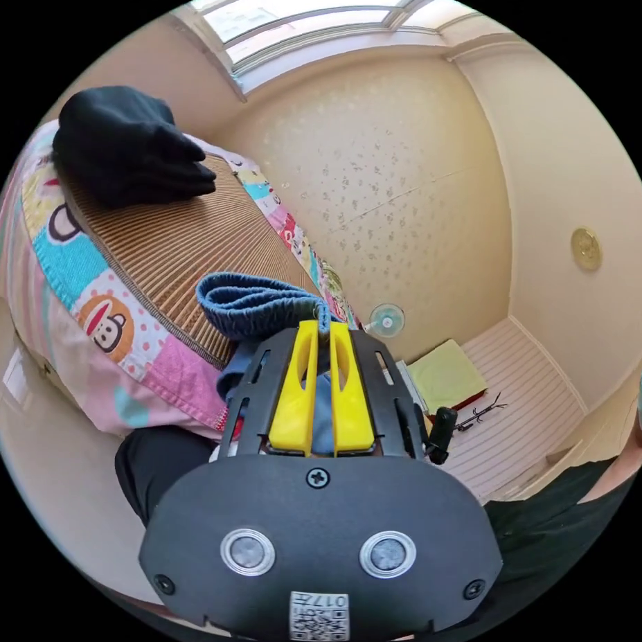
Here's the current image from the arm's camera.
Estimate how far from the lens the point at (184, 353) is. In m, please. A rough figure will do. 0.23 m.
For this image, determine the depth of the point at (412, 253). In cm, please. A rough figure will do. 168 cm.
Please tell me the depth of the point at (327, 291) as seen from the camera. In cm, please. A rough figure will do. 136 cm.
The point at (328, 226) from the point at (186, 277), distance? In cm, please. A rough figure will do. 144 cm.
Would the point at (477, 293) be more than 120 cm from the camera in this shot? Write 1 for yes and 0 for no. 1
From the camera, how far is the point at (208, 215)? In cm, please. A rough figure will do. 41 cm.
